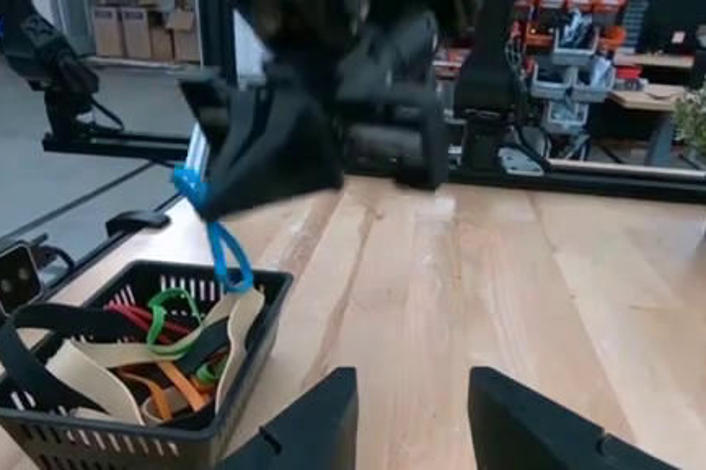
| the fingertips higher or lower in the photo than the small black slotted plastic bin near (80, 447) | higher |
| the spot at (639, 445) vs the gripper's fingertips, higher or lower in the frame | lower |
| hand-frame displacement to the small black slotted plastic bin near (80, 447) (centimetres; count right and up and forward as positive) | (-13.9, -9.4, 10.6) |
